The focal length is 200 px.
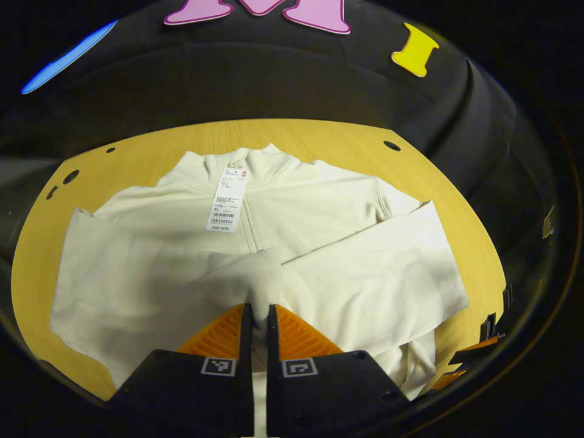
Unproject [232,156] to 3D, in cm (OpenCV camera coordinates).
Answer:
(-9.8, -12.2, 30.1)

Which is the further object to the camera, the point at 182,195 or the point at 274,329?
the point at 182,195

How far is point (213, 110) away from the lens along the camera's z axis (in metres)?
0.365

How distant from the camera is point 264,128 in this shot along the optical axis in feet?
1.339

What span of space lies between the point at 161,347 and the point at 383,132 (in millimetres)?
768

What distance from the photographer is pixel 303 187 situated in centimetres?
26.3

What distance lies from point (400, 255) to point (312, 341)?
0.684 feet

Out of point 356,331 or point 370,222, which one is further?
point 370,222

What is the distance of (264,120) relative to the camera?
1.441 feet

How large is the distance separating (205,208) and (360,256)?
19.9 cm

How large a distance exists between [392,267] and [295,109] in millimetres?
453

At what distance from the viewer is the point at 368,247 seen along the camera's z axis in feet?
0.751

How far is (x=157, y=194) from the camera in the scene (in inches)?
8.72

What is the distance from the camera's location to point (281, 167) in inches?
11.65

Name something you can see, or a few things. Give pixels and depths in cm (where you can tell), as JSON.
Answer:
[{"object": "sleeve cuff", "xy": [263, 267]}, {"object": "cream garment", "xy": [299, 213], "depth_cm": 23.0}, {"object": "desk", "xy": [56, 213]}]

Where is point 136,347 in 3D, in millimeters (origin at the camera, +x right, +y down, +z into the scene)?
(-140, 140, 99)

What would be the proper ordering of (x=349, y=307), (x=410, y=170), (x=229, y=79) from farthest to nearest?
(x=410, y=170) → (x=229, y=79) → (x=349, y=307)

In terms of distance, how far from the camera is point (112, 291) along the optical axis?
12.7 cm
